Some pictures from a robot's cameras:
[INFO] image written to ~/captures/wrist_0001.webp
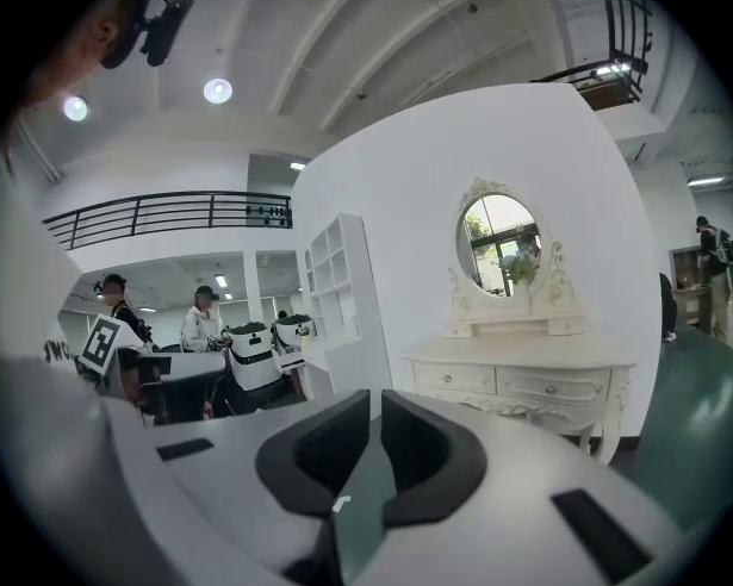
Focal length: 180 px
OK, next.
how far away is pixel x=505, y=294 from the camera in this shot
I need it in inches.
32.6 inches
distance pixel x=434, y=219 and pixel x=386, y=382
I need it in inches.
58.9 inches
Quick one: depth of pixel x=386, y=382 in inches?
64.6 inches
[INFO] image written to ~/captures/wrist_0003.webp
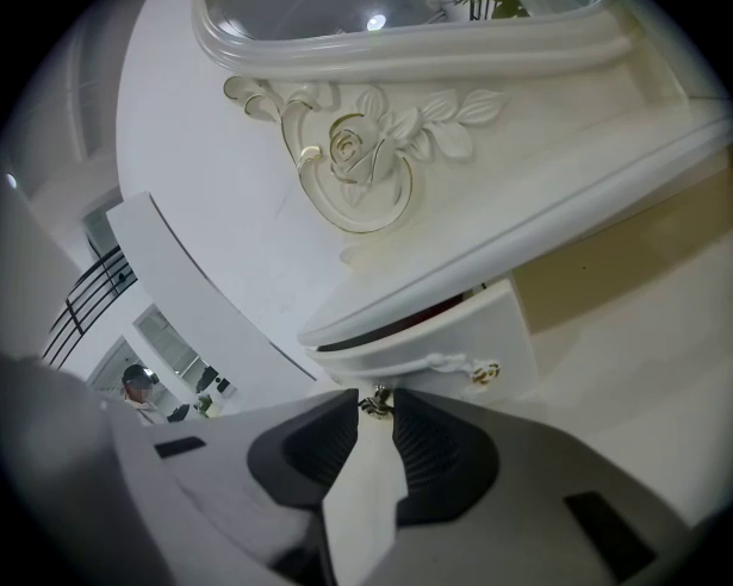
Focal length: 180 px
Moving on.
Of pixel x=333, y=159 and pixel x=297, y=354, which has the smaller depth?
pixel x=333, y=159
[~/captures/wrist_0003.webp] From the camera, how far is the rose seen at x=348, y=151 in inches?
5.5 inches
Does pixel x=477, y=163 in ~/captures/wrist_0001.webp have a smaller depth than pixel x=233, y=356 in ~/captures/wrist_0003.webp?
nope
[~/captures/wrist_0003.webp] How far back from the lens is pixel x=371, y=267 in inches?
9.3 inches
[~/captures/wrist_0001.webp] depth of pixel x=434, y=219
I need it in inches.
44.4 inches
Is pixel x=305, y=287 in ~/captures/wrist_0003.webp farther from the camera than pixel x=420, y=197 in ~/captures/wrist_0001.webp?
nope
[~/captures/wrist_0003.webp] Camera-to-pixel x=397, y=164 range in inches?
5.8 inches
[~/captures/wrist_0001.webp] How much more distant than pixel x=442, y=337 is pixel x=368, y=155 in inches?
19.9 inches
